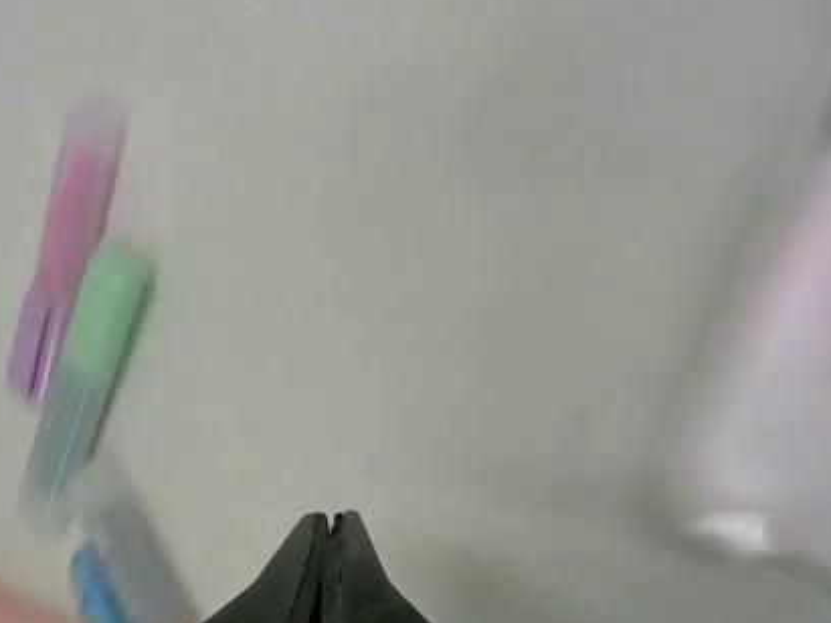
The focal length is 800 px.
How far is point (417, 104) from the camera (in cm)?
22.4
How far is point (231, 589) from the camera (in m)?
0.27
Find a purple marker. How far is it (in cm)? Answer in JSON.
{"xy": [96, 122], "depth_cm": 29.5}
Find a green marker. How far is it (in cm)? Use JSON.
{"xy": [118, 280], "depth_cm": 27.6}
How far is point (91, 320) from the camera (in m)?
0.29
